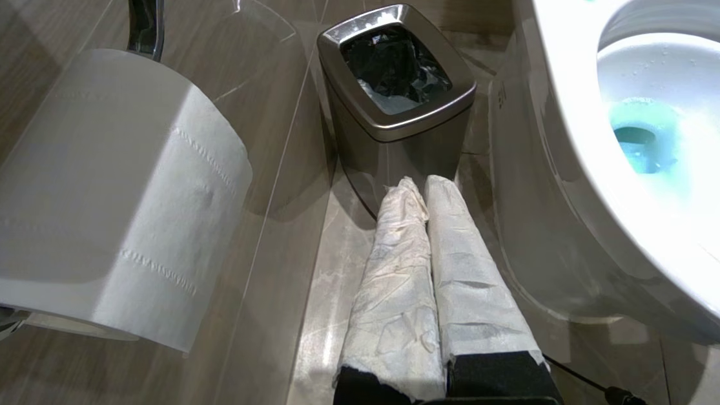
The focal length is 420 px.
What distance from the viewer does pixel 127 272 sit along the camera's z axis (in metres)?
0.149

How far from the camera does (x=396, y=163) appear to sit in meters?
0.635

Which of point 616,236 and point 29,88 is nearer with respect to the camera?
point 29,88

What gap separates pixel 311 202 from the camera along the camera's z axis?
28.78 inches

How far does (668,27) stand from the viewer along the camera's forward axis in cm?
50.6

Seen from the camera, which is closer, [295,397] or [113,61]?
[113,61]

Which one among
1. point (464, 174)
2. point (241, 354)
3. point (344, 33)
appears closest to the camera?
point (241, 354)

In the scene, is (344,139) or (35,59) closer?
(35,59)

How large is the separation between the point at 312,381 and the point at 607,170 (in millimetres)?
546

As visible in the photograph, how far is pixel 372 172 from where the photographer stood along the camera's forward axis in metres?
0.670

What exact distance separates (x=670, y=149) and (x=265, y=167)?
1.847 feet

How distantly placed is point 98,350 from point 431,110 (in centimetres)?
45.4

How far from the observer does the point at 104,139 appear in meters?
0.155

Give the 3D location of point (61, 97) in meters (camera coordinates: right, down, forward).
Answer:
(-0.110, -0.039, 0.161)

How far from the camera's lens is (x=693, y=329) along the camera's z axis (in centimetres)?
33.5

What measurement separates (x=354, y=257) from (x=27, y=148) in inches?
25.95

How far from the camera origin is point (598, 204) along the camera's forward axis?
355mm

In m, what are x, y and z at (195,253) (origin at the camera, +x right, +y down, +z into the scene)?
(-0.070, 0.022, 0.182)

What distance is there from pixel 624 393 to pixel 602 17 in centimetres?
46.8

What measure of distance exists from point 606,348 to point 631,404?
0.197 metres

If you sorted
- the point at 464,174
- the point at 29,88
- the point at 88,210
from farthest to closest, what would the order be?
the point at 464,174 > the point at 29,88 > the point at 88,210

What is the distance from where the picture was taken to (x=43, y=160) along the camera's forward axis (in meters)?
0.148

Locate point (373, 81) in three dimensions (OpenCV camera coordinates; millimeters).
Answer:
(24, -198, 689)
